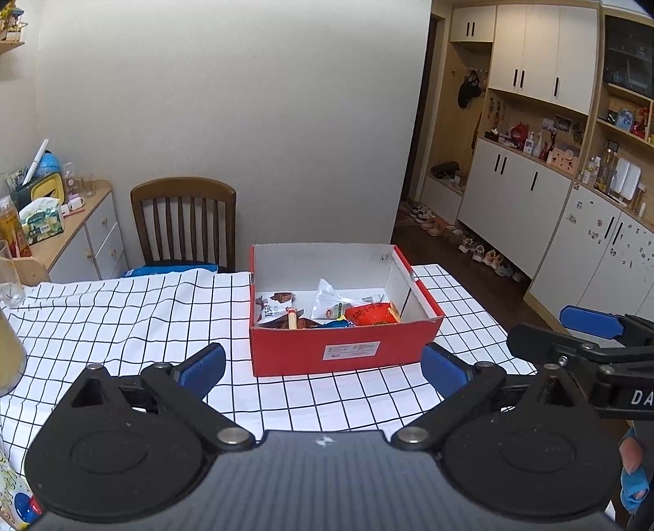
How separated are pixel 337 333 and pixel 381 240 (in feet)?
3.932

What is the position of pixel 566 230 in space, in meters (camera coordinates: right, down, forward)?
(1.600, -0.280, 1.532)

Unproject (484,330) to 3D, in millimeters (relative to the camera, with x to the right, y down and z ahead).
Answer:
(334, 120, 562)

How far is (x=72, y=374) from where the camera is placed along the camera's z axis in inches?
13.90

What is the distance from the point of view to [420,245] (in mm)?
2493

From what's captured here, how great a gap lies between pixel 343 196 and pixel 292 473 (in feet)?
4.394

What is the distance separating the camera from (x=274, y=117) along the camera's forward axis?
1049 mm

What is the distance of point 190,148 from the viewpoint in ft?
3.335

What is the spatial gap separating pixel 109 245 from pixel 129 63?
0.693 m

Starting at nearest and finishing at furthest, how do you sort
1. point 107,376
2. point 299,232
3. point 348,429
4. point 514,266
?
point 107,376 < point 348,429 < point 299,232 < point 514,266

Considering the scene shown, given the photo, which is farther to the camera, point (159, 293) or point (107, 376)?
point (159, 293)

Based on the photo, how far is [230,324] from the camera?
51.3cm

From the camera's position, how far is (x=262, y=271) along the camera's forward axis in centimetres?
56.4

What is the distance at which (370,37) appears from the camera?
93.8 cm

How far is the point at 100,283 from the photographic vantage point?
1.771ft

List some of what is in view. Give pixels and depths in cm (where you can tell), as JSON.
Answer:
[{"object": "checked tablecloth", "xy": [123, 310], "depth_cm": 49.3}, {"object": "cluttered side cabinet", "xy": [78, 233], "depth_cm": 69.5}, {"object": "white packet", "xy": [332, 302], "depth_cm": 53.8}, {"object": "red-orange packet", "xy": [371, 314], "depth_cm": 49.0}, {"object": "glass", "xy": [10, 273]}, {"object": "brown packet", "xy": [278, 309], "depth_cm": 49.9}]

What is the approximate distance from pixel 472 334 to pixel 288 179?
942mm

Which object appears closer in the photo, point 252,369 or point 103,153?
point 252,369
